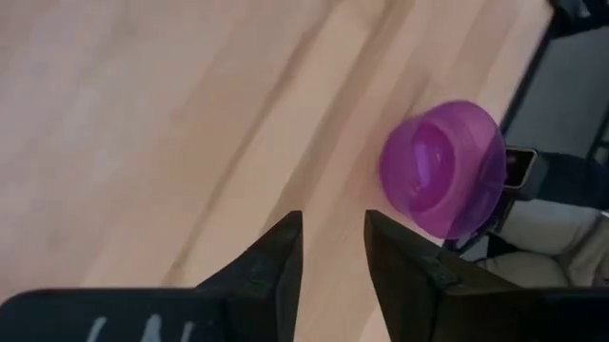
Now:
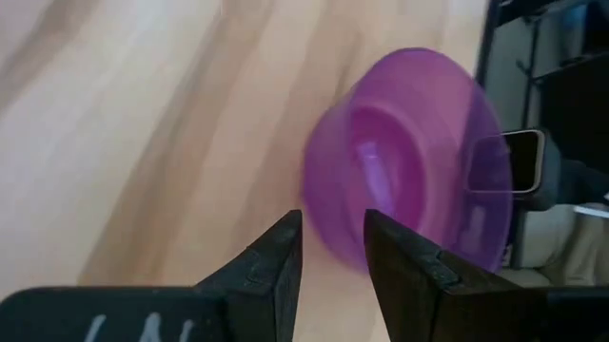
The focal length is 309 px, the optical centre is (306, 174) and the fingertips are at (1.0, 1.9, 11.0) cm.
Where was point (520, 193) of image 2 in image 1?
[511, 187]
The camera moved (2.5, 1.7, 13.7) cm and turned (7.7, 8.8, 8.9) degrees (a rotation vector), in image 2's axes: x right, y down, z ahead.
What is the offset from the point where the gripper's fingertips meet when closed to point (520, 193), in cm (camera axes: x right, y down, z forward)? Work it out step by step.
In image 1: (511, 187)
Lens distortion: small
Corrected for the turn = (511, 187) rotated by (-7.7, -8.8, -8.9) degrees = (453, 200)
Shift in x = 453 - 520 = -67 px
Pixels from centre = 453 - 306 = 147 px
Depth = (focal length · move right - pixels from centre · move ahead) / shift = (309 · 2.5 - 147 · 13.7) / (-67) = (772.5 - 2013.9) / (-67) = -1241.4 / (-67) = 18.5 cm
Right of the camera = (x - centre x) · depth / focal length = (520 - 306) · 18.5 / 309 = 12.8 cm
Down from the camera = (y - centre y) · depth / focal length = (193 - 174) · 18.5 / 309 = 1.1 cm
From the fingertips = (right, down, depth) - fingertips = (12.8, 1.1, 18.5) - (1.0, 1.9, 11.0) = (11.8, -0.8, 7.5) cm
Between the fingers? no
